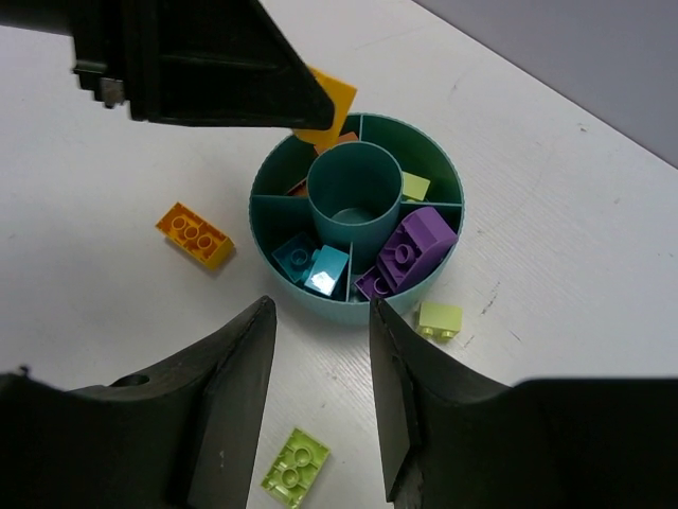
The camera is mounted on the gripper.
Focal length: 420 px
If you stretched a string from the spot at (x=177, y=365) straight to the spot at (x=503, y=331), how long would it be? Give it in m. Leave out the unit. -> 0.313
Can you tell me which is farther away, the spot at (x=575, y=315) or the spot at (x=177, y=365)? -> spot at (x=575, y=315)
Which is the more distant of the spot at (x=503, y=331) and the spot at (x=63, y=76)? -> spot at (x=63, y=76)
How far into the scene is the spot at (x=315, y=446), counting from the camera? Give it in m. Leave out the unit. -> 0.303
Guess how far the spot at (x=74, y=282) is from the lens. Give it in m. Leave out the unit. -> 0.381
Range to the spot at (x=481, y=221)? Give it in m. Leave out the unit. -> 0.381
How far is the spot at (x=315, y=446) from the spot at (x=74, y=282)? Give it in m. Leave out the unit. -> 0.267
Let me check the distance from the spot at (x=575, y=315) to the spot at (x=63, y=76). Give it in m. Leave out the unit. -> 0.590
